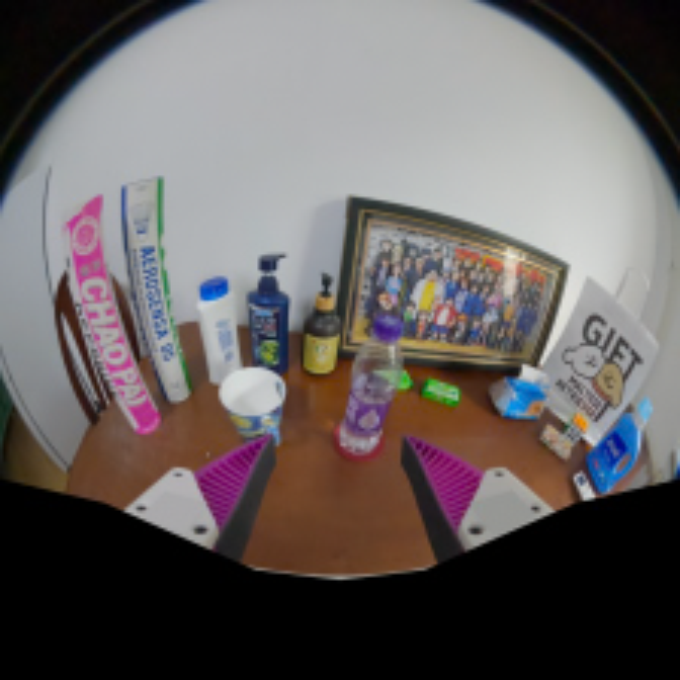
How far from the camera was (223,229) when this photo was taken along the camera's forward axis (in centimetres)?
52.4

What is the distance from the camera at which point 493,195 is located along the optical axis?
1.582ft

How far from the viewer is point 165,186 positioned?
44.6 centimetres

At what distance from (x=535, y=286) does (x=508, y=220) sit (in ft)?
0.606

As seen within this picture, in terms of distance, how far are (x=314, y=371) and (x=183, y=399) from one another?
267 millimetres

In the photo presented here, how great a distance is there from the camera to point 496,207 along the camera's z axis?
1.637 ft

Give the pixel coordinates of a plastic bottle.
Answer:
(368, 399)

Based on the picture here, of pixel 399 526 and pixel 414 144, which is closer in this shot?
pixel 399 526

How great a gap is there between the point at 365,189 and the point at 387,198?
0.161ft

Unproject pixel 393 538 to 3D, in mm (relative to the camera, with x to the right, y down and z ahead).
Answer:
(71, 278, 283)

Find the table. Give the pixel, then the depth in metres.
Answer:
[335, 517], 0.307 metres

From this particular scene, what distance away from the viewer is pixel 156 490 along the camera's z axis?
2.72 inches

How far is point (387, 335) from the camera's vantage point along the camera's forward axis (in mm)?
259

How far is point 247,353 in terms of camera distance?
572 millimetres

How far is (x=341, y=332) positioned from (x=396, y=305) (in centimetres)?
13.1

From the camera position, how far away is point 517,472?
1.235ft

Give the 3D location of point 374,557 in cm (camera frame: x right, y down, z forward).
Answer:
(4.4, 29.1, 25.8)

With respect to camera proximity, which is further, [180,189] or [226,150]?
[180,189]

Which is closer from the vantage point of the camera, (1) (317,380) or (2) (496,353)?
(1) (317,380)
